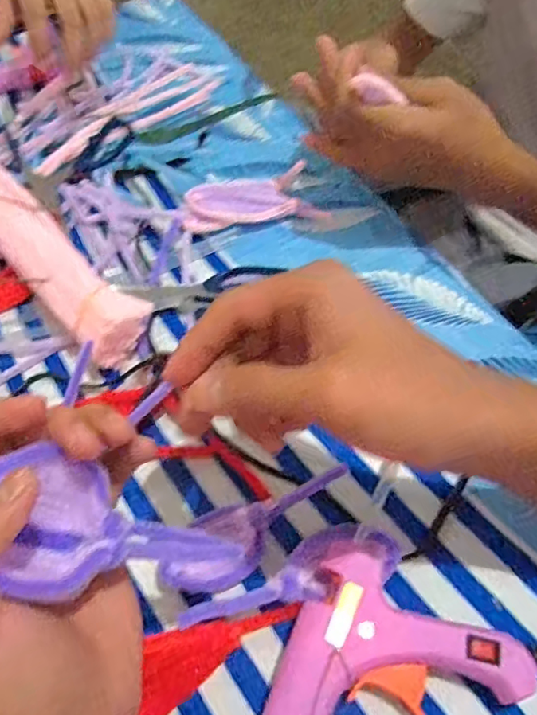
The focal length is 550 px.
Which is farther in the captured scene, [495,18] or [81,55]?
[495,18]

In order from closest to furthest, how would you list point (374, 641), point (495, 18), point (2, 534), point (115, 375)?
point (2, 534)
point (374, 641)
point (115, 375)
point (495, 18)

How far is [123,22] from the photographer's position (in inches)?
27.42

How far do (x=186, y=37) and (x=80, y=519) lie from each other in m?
0.625

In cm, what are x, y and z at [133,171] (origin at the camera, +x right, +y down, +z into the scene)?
(-12.8, -17.7, 51.8)

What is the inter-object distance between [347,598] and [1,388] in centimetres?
27.9

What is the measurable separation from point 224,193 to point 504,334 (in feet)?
0.831

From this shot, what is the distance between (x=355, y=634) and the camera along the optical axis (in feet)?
0.900

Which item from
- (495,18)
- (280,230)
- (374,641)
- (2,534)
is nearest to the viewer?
(2,534)

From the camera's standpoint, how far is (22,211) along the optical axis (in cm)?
43.5

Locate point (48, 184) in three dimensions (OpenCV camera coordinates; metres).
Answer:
(-0.208, -0.164, 0.511)

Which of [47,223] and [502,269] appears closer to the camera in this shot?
[47,223]

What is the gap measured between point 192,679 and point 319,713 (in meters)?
0.070

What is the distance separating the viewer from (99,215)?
1.598 ft

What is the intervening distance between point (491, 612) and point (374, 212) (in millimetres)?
319

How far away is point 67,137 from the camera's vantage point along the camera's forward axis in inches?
21.46

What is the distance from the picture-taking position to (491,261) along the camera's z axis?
0.703 m

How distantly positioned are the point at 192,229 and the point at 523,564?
0.346 m

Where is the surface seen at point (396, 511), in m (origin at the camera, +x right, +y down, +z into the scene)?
(0.075, 0.090, 0.333)

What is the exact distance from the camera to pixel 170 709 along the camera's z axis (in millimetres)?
283

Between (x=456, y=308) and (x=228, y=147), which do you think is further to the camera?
(x=228, y=147)

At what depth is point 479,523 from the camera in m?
0.330

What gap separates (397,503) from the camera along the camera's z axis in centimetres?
33.6
